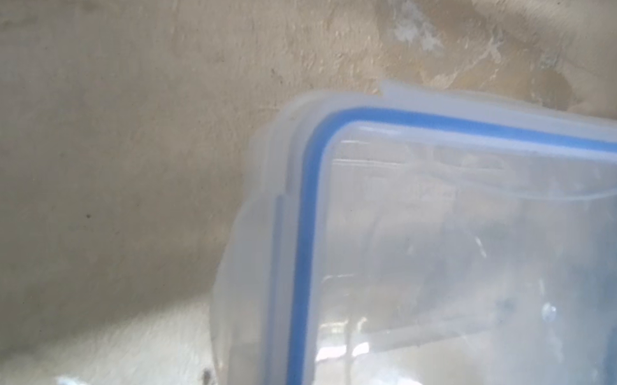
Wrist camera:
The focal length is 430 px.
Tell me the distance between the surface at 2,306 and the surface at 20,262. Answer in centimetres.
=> 1
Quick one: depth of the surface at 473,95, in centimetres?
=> 15
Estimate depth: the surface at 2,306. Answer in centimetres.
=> 11
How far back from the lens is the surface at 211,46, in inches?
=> 5
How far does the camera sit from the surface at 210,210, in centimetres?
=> 12
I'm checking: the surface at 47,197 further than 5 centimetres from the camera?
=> Yes
